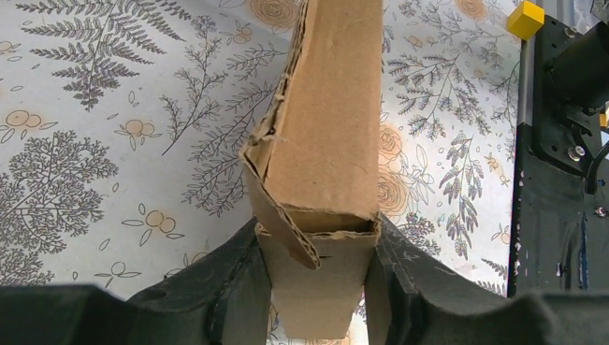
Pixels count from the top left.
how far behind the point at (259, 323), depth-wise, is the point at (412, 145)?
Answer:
19.8 cm behind.
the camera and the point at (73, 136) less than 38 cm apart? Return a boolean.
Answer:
True
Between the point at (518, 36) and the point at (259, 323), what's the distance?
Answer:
Straight line: 42.9 cm.
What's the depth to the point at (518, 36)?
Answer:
Roughly 41.1 cm from the viewpoint.
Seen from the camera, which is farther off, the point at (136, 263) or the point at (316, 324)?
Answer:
My answer is the point at (136, 263).
